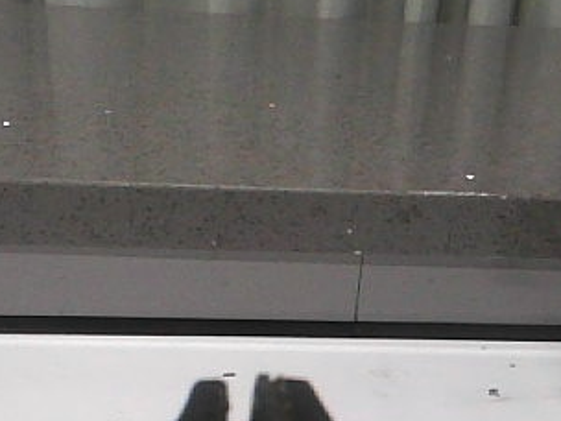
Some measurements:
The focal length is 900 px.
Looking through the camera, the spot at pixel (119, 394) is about 47.3 cm away.
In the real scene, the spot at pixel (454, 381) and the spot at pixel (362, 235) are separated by 9.7 cm, point to point.
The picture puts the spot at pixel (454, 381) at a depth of 50.7 cm.
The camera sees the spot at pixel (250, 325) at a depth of 54.8 cm.
